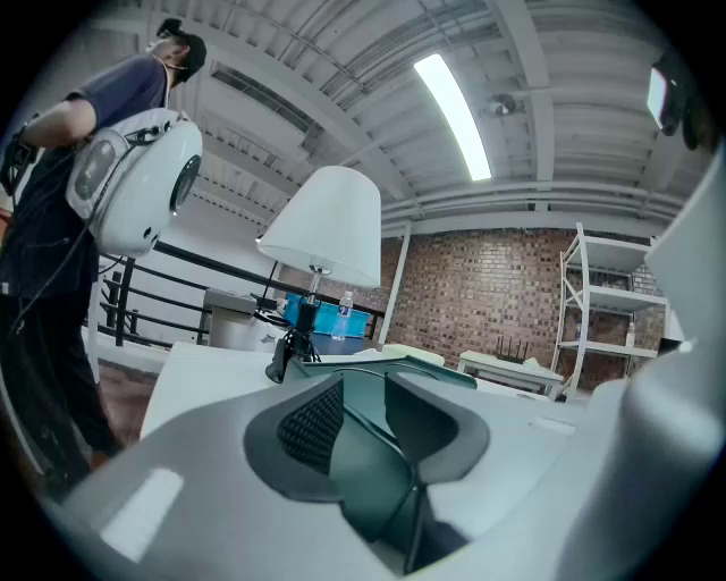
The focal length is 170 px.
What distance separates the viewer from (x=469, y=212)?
223.1 cm

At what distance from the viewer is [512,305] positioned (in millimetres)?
1580

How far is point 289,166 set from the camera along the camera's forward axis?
8.681 ft

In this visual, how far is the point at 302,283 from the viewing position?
14.814 feet

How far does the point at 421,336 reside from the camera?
2.182m

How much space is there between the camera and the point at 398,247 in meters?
2.904

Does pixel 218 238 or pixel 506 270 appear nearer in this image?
pixel 506 270

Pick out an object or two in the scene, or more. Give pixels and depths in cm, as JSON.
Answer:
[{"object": "lid", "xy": [374, 392], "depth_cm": 15.6}]

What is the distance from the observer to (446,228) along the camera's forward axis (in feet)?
7.743

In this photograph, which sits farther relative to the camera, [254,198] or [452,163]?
[254,198]

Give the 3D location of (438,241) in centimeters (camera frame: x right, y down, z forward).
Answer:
(112.4, -73.5, 240.1)

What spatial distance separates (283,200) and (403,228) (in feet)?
10.100

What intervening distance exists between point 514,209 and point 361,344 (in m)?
2.706

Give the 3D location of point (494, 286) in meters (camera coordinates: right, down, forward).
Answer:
(1.562, -0.041, 1.765)

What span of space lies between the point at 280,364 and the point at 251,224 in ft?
18.404

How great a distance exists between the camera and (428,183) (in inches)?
88.92

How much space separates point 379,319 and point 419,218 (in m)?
1.833

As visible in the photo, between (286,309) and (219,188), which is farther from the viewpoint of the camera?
(219,188)
